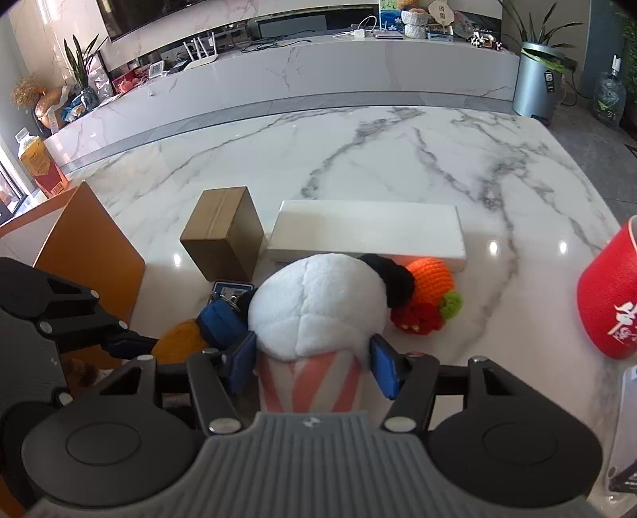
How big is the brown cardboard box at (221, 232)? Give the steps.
Physical size ~ 7.7 cm
Opposite edges: (221, 280), (222, 188)
Apparent size = sqrt((222 - 221)**2 + (280 - 188)**2) = 92 px
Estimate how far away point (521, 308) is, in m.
0.197
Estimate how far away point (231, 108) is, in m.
1.493
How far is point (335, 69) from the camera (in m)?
1.297
